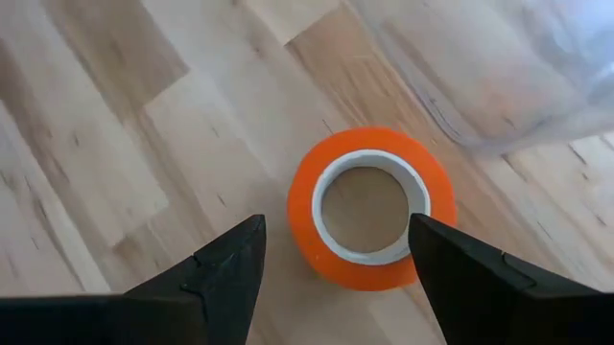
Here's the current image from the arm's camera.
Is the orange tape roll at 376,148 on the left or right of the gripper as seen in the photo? right
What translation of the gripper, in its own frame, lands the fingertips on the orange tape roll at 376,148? 0.5 inches to the right, then 0.9 inches up, then 0.6 inches forward
